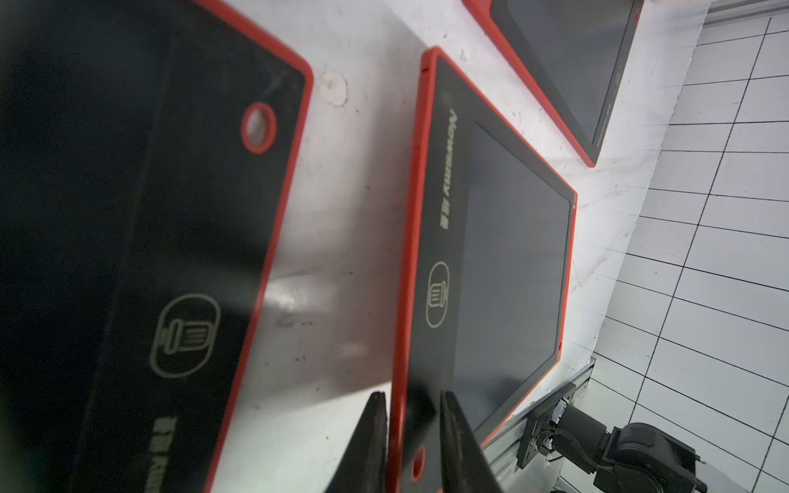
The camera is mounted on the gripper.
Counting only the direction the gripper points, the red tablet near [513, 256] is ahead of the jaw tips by 0.075 metres.
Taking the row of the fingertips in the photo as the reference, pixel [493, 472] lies below it.
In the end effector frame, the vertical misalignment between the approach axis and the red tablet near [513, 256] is 0.013 metres up.
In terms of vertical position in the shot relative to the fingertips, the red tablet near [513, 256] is further up.
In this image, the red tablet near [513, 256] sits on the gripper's right.
